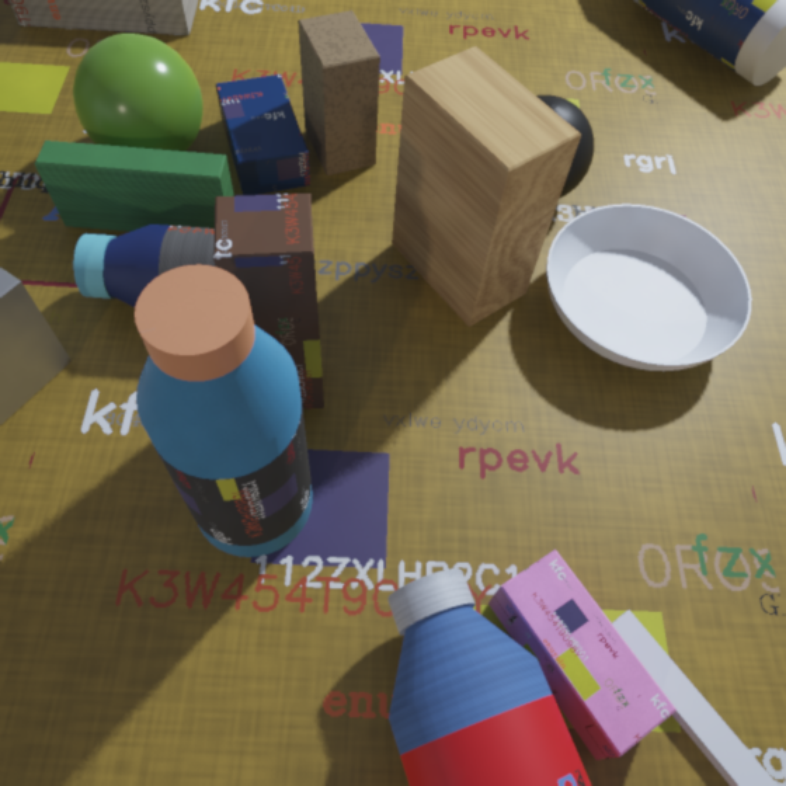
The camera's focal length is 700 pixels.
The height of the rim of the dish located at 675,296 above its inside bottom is 2.0 centimeters.
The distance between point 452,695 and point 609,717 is 6.5 centimeters.
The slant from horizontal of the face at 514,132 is 0 degrees.
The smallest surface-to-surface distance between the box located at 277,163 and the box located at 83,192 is 1.5 centimeters.
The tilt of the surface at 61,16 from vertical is 0 degrees.
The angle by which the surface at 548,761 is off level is 26 degrees.
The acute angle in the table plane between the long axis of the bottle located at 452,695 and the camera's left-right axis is 71 degrees.
